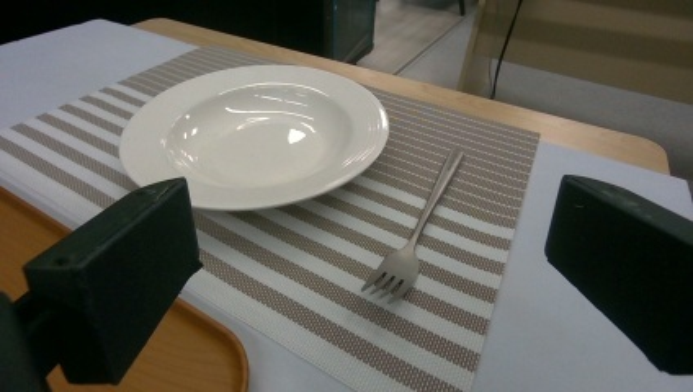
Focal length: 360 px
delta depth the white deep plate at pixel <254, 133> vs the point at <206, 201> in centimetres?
roughly 11 cm
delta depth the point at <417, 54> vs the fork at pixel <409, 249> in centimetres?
roughly 204 cm
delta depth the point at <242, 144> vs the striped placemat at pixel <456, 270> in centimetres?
roughly 9 cm
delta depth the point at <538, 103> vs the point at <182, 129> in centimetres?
roughly 156 cm
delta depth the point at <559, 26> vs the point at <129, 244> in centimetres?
roughly 113 cm
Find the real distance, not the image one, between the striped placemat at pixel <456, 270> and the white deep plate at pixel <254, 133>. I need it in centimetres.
roughly 22 cm
